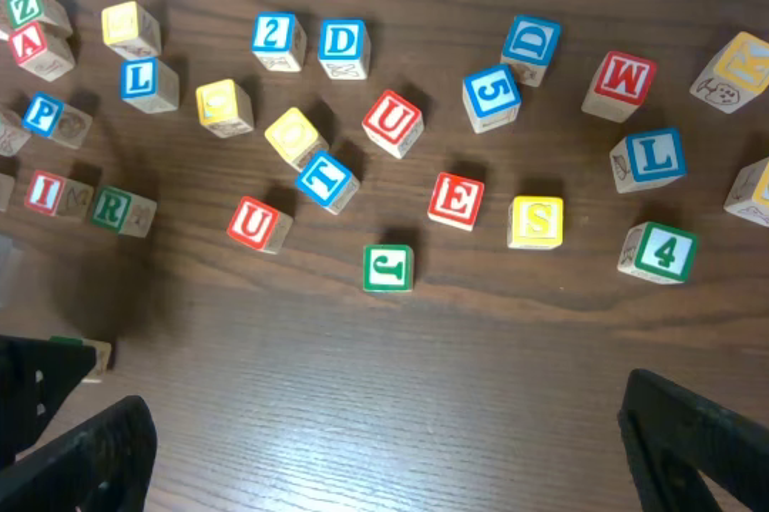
To move the green-faced cube located at 660,246 onto the spot where the red-faced cube located at 454,205 is, which way and how far in camera left/right, up/down and forward/back? No need to be exact.
118 mm left, 27 mm up, 24 mm forward
Looking at the picture, would you say the yellow cube located at 537,212 is left or right of the green-faced cube located at 660,246?
Left
Would advancing the gripper 400 mm along its pointing direction carry the fingertips beyond the point level with the yellow cube located at 537,212? True or false?
True
